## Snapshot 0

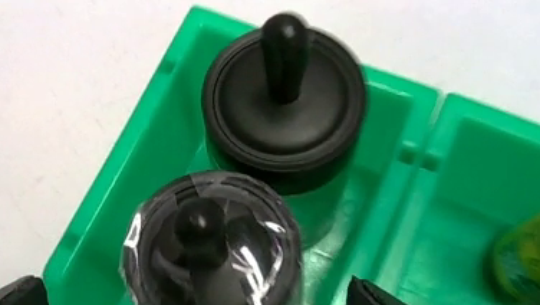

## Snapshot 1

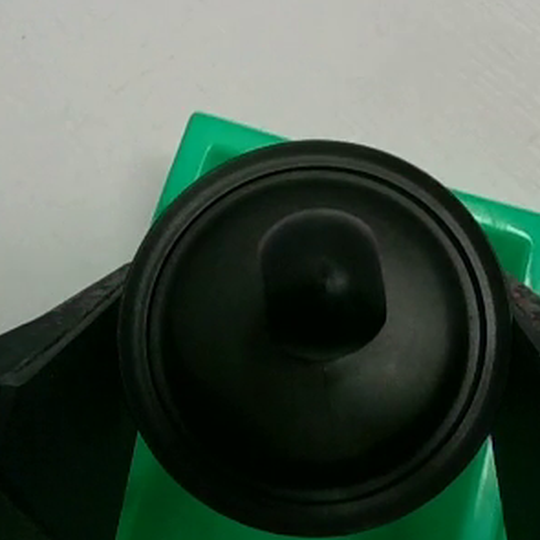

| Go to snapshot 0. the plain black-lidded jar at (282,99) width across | 0.06 meters |
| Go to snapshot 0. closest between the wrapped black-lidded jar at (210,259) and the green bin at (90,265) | the wrapped black-lidded jar |
